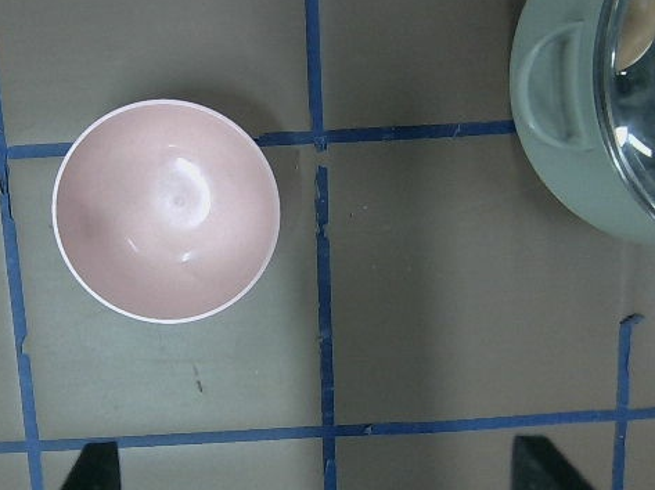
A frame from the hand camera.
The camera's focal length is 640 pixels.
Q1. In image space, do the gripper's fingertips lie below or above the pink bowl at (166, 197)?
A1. below

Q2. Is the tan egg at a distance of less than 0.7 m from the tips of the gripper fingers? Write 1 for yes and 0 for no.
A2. 1

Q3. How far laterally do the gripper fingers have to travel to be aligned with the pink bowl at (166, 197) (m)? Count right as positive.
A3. -0.083

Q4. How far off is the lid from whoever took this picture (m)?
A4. 0.439

